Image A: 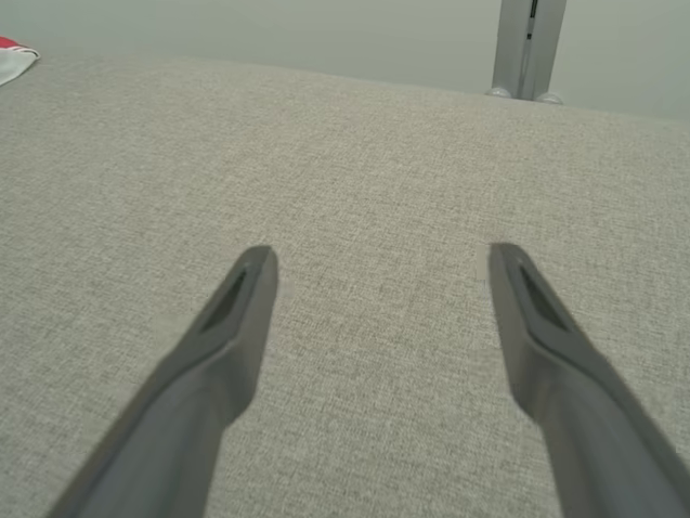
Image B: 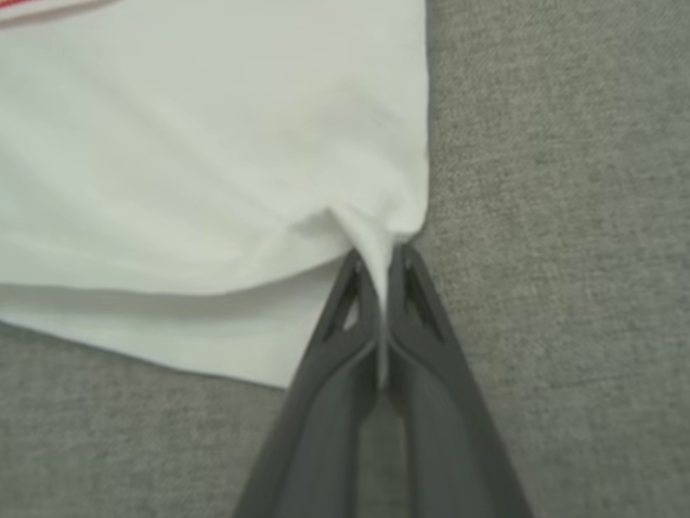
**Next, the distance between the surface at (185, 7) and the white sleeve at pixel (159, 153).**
It comes to 1.5 inches.

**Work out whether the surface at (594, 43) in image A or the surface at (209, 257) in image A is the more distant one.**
The surface at (594, 43) in image A is farther.

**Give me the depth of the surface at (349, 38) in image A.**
The depth is 27.6 inches.

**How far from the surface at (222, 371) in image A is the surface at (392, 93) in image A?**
About 13.6 inches, straight-line.

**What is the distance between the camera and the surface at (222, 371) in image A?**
Its depth is about 3.2 inches.

